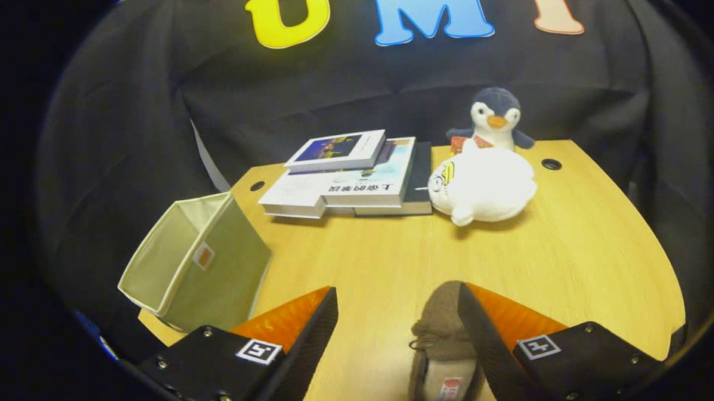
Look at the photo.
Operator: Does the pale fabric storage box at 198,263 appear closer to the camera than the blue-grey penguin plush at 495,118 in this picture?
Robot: yes
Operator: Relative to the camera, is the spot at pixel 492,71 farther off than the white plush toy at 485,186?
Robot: yes
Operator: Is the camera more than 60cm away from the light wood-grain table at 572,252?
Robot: no
